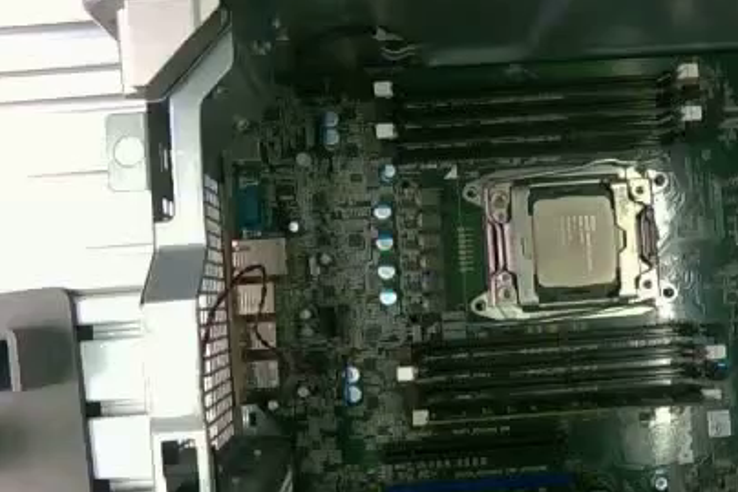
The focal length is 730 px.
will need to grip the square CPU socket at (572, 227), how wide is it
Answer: roughly 0.040 m
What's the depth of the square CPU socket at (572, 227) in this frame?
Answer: roughly 0.352 m
